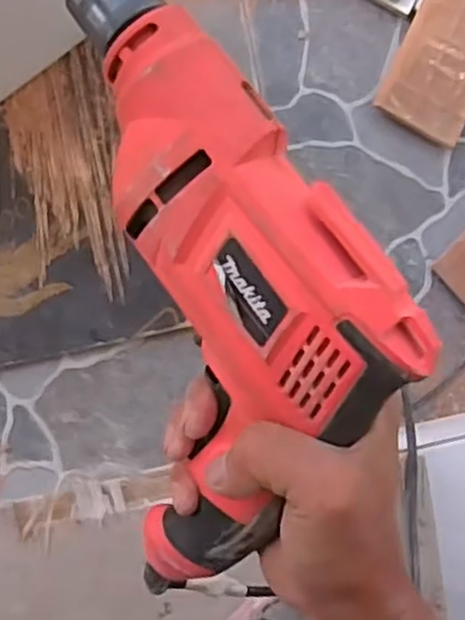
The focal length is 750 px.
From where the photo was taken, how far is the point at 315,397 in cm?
27.7

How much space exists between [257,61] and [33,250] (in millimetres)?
247

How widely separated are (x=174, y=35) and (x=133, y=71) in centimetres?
2.0

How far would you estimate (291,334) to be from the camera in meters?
0.27

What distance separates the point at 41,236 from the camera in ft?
1.96

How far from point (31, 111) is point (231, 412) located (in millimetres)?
390

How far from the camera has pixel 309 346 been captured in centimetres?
26.9

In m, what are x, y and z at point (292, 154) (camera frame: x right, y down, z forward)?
(0.051, -0.134, 0.650)

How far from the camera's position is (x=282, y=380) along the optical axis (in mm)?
277

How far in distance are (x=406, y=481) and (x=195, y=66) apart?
0.39 m

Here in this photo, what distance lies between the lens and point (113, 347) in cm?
60.4

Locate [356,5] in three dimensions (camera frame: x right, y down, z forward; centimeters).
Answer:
(10.7, -26.6, 66.1)

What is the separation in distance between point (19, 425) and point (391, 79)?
422 millimetres

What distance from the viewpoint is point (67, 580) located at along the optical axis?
516 millimetres

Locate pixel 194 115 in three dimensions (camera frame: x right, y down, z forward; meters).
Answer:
(-0.014, -0.069, 0.267)

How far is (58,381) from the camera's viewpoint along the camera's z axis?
1.985 feet

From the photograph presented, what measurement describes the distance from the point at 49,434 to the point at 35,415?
0.063 feet

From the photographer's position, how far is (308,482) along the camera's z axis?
0.27m
